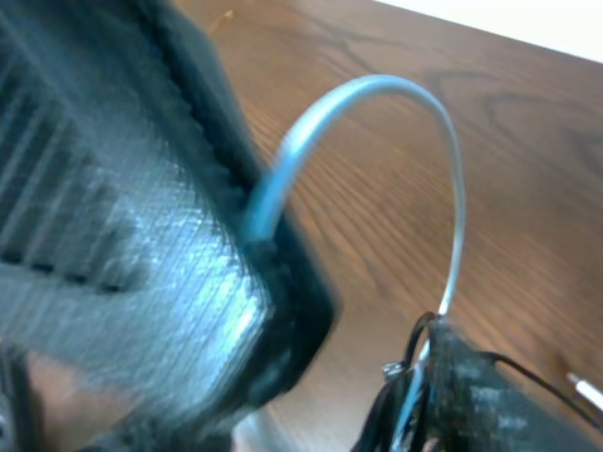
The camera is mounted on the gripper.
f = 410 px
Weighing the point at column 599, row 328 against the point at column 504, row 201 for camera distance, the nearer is the point at column 599, row 328.
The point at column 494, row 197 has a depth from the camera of 15.3 in.
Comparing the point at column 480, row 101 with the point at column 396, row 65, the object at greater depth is the point at column 396, row 65.
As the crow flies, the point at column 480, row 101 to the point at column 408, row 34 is 7.1 in.
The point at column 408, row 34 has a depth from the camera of 22.5 in.
